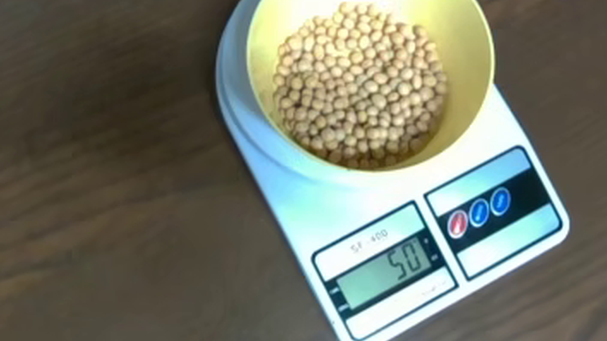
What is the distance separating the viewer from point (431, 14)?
304mm

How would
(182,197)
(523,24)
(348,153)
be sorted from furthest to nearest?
(523,24) > (182,197) > (348,153)

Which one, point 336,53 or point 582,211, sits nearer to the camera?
point 336,53

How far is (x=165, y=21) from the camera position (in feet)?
1.183

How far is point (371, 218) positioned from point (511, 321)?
0.106 meters

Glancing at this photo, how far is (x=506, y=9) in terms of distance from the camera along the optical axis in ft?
1.232

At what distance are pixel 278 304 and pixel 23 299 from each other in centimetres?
14.6

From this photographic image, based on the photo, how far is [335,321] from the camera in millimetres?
302

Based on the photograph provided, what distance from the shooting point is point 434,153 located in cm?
27.3

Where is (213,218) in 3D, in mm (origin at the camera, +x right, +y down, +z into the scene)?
(-54, 29, 330)

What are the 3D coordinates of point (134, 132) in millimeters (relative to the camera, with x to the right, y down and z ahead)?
(-103, -23, 341)

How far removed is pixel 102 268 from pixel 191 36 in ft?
0.505

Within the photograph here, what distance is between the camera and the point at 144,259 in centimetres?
32.1

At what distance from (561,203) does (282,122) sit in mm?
183

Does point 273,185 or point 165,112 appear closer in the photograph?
point 273,185

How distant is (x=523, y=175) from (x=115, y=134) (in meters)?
0.244

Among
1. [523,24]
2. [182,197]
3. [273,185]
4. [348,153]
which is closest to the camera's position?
[348,153]

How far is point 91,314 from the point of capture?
1.024 feet

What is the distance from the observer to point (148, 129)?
34.2 cm

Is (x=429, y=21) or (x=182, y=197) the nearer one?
(x=429, y=21)

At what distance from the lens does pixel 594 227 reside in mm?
342

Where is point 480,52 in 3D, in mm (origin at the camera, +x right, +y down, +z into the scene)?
(87, -58, 278)

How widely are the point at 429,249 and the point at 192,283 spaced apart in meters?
0.137
